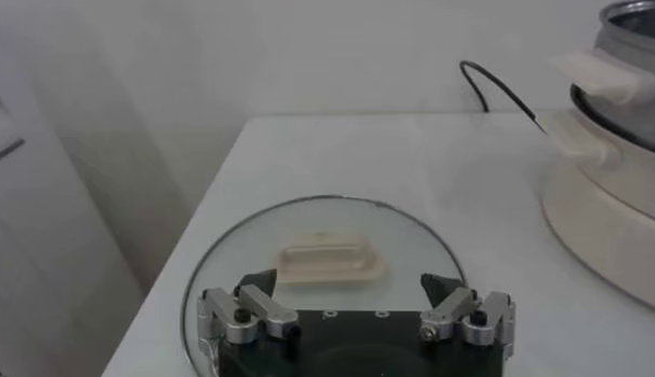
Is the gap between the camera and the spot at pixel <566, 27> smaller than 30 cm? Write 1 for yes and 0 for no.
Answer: 0
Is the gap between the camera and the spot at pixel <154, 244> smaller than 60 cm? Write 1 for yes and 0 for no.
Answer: 0
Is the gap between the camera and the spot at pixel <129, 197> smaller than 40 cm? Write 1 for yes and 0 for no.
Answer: 0
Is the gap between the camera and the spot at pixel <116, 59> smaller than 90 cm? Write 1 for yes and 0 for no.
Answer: 1
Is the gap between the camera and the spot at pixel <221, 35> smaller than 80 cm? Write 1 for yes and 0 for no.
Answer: 1
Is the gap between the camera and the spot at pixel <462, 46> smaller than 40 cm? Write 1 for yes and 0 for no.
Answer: 0
